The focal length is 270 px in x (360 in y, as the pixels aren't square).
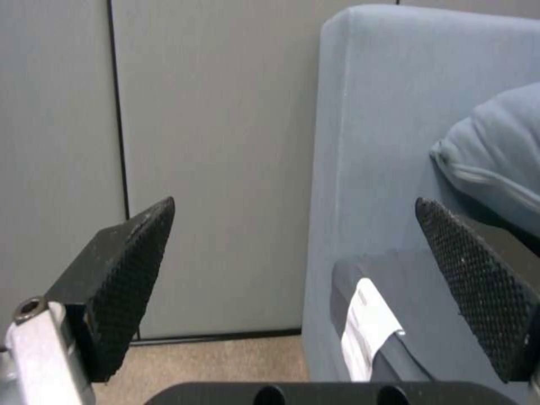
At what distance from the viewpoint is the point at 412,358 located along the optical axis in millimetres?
261

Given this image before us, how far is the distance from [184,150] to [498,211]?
0.587 metres

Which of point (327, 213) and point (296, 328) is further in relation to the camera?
point (296, 328)

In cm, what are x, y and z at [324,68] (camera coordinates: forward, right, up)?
(54.8, 10.7, 20.2)

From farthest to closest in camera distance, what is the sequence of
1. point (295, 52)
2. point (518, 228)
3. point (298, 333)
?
point (298, 333) > point (295, 52) > point (518, 228)

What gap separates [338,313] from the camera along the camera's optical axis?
0.395 metres

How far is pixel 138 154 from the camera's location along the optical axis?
60.6 cm

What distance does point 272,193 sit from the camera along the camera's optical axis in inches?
26.76

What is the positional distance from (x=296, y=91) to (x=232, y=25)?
17.1 cm

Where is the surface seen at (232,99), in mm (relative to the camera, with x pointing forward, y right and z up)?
(599, -86, 168)

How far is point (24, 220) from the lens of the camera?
619mm

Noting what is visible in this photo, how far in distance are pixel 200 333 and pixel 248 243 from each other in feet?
0.845

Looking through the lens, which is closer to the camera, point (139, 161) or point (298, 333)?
point (139, 161)

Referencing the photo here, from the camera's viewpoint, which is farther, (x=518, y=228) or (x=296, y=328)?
(x=296, y=328)

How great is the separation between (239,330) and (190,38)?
590 mm

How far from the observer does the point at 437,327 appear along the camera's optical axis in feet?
0.953

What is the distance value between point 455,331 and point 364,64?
32.1 centimetres

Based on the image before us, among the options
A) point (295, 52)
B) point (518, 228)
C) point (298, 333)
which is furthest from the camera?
point (298, 333)

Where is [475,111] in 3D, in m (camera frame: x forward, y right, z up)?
(0.444, 0.333, 0.112)

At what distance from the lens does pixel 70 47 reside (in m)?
0.528

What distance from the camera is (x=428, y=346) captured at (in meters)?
0.269

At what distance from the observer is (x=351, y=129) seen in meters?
0.473

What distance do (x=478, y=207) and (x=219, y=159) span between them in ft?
1.690
